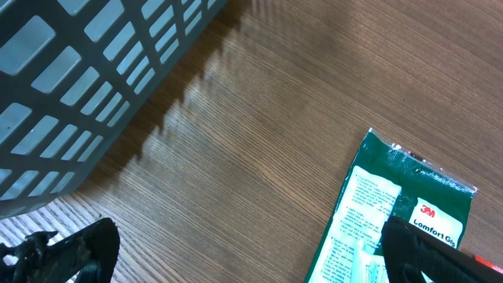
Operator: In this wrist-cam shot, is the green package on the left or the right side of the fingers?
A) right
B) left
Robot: A
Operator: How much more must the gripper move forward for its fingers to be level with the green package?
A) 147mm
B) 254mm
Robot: A
